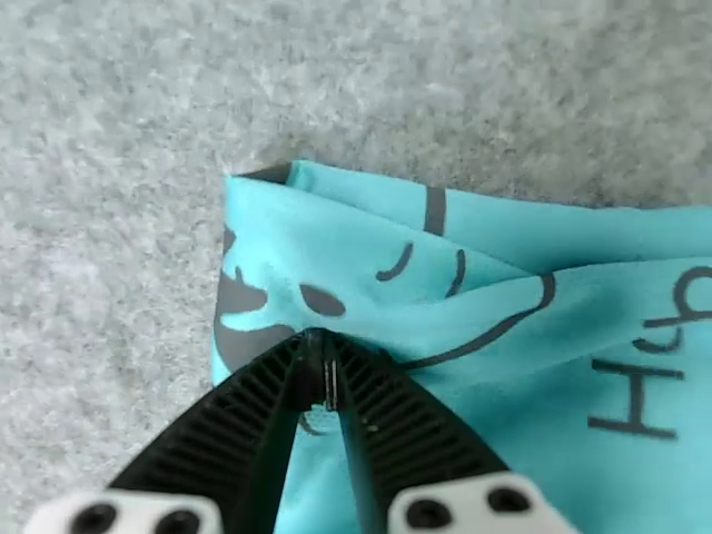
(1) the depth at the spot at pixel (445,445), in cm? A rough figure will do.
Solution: 9 centimeters
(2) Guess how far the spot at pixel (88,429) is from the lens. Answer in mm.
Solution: 143 millimeters
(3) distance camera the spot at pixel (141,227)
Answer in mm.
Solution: 121 millimeters
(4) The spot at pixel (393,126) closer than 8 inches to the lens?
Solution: Yes
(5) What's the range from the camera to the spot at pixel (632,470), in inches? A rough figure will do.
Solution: 5 inches
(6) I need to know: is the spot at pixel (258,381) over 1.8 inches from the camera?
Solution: Yes
